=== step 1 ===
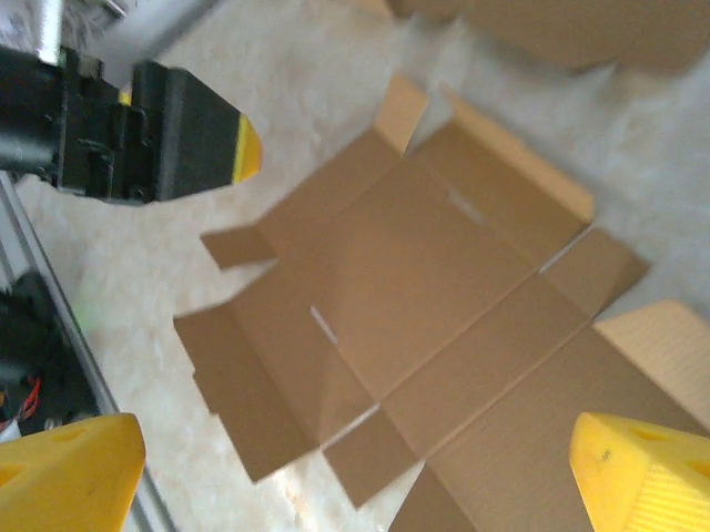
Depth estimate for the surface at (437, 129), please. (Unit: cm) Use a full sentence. The distance between the lens and the surface at (437, 129) is 38.4 cm.
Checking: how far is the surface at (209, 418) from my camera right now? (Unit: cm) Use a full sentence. The distance between the lens and the surface at (209, 418) is 34.6 cm.
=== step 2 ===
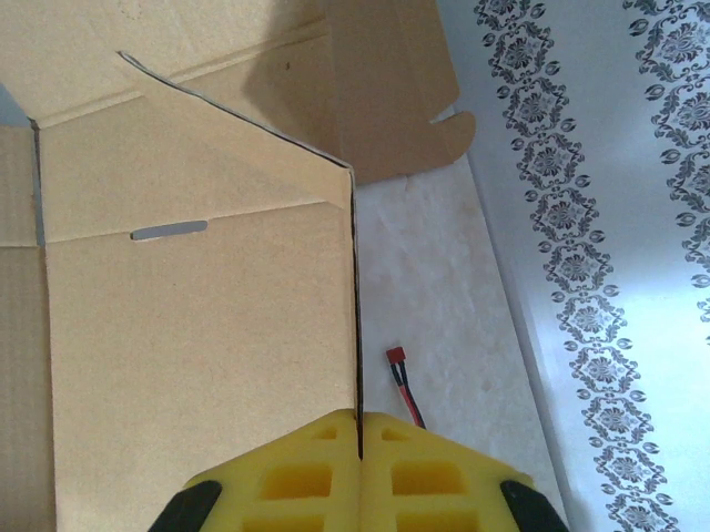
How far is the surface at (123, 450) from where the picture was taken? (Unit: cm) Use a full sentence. Measured from the camera, the surface at (123, 450) is 17.3 cm away.
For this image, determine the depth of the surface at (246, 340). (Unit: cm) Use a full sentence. The distance between the lens and the surface at (246, 340) is 14.9 cm.
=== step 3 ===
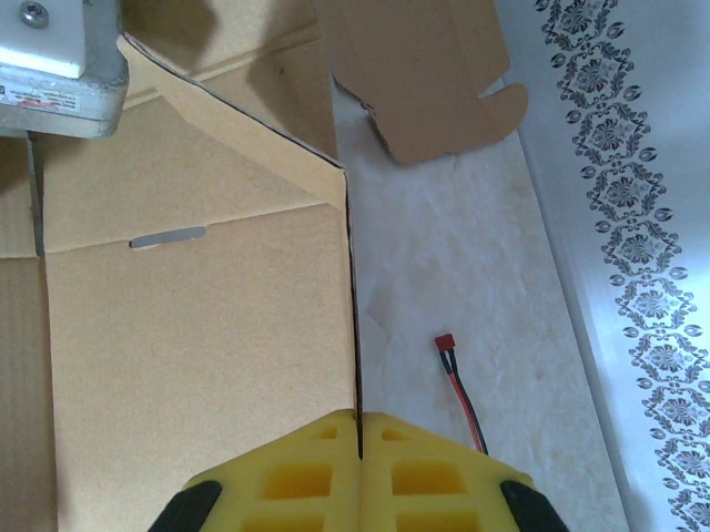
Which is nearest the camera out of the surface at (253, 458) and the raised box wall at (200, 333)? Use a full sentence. Comparing how far the surface at (253, 458) and the raised box wall at (200, 333) are from the camera, the nearer is the surface at (253, 458).
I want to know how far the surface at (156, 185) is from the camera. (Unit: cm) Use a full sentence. In camera coordinates, the surface at (156, 185) has a depth of 16.3 cm.
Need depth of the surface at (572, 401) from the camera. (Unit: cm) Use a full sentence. The camera is separated from the surface at (572, 401) by 45.9 cm.
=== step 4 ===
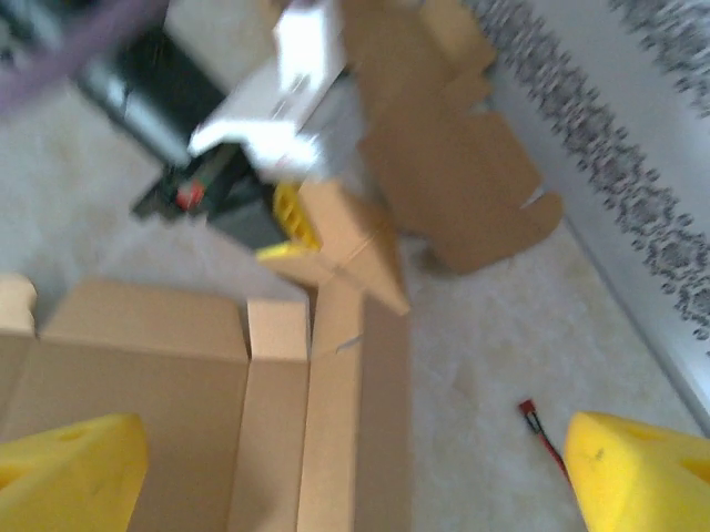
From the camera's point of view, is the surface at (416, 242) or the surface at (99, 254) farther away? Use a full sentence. Of the surface at (99, 254) and the surface at (416, 242), the one farther from the camera is the surface at (416, 242).
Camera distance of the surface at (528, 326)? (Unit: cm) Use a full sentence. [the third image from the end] From where the picture was taken, the surface at (528, 326) is about 52.7 cm away.
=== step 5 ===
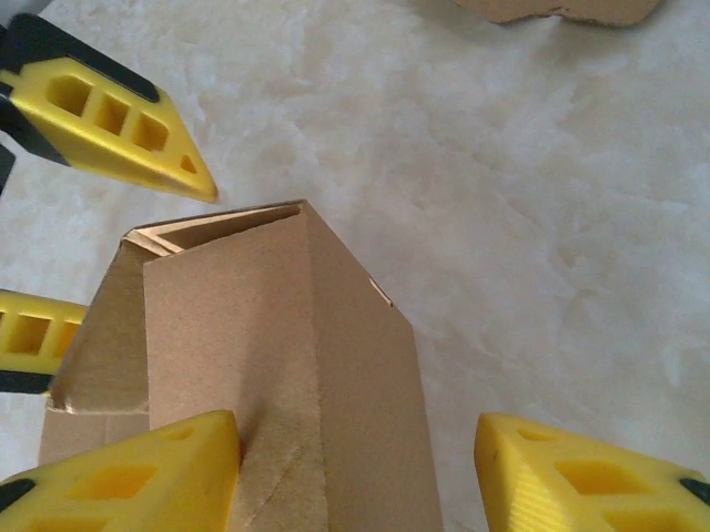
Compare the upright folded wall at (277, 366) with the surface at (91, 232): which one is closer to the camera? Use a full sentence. Between the upright folded wall at (277, 366) and the surface at (91, 232), the lens is nearest to the upright folded wall at (277, 366).
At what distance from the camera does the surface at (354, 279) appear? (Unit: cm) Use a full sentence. The camera sees the surface at (354, 279) at a depth of 12.9 cm.
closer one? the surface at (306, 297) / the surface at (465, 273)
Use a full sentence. Between the surface at (306, 297) and the surface at (465, 273), the lens is nearest to the surface at (306, 297).
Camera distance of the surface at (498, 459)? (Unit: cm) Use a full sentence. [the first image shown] In camera coordinates, the surface at (498, 459) has a depth of 27.3 cm.
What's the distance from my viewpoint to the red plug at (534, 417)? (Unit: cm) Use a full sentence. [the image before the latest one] Along the camera's viewing axis, the red plug at (534, 417) is 41.5 cm out.
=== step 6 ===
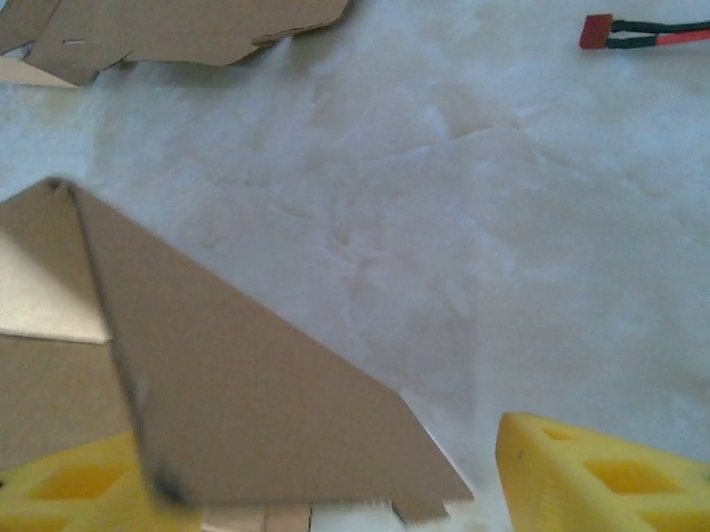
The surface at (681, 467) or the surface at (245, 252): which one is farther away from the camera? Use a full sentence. Of the surface at (681, 467) and the surface at (245, 252), the one sitting further away is the surface at (245, 252).
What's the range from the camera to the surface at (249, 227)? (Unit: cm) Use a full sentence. In camera coordinates, the surface at (249, 227) has a depth of 24.7 cm.
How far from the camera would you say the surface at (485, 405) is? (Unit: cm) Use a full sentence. Along the camera's viewing axis, the surface at (485, 405) is 16.7 cm out.
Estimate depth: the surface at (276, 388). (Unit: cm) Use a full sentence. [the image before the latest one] The estimated depth of the surface at (276, 388) from the camera is 9.2 cm.
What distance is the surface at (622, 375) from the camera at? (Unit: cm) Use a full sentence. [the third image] The z-distance from the camera to the surface at (622, 375) is 48.6 cm.
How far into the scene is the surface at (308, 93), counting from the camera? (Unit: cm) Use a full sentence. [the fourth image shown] The distance between the lens and the surface at (308, 93) is 18.4 cm.
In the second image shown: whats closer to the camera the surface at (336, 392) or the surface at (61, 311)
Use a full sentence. Of the surface at (336, 392) and the surface at (61, 311), the shallower in depth is the surface at (336, 392).
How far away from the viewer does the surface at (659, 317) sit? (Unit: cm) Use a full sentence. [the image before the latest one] The camera is separated from the surface at (659, 317) by 20.6 cm.
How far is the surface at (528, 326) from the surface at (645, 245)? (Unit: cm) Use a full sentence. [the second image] The surface at (528, 326) and the surface at (645, 245) are 15.7 cm apart.
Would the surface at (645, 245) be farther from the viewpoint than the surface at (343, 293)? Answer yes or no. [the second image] Yes
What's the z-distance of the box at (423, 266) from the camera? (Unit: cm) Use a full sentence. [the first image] The box at (423, 266) appears at a camera distance of 33.9 cm.
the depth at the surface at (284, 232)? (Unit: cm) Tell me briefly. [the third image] The camera depth at the surface at (284, 232) is 14.2 cm.
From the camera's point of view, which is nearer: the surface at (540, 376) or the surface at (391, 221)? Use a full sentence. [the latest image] From the camera's viewpoint, the closer of the surface at (540, 376) and the surface at (391, 221) is the surface at (540, 376).
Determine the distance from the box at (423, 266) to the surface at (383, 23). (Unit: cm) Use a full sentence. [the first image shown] Measured point to point, the box at (423, 266) and the surface at (383, 23) are 28.4 cm apart.
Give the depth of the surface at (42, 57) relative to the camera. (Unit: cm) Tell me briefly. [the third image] The surface at (42, 57) is at a depth of 10.7 cm.
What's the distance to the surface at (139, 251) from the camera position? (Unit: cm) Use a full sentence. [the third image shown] The z-distance from the camera to the surface at (139, 251) is 16.7 cm.
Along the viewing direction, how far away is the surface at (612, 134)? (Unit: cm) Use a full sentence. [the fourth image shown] The surface at (612, 134) lies at roughly 51.1 cm from the camera.
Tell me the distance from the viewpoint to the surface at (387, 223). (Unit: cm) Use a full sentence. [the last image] From where the picture was taken, the surface at (387, 223) is about 21.2 cm away.
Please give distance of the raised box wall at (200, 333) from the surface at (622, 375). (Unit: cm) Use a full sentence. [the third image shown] In the real scene, the raised box wall at (200, 333) and the surface at (622, 375) are separated by 49.5 cm, point to point.
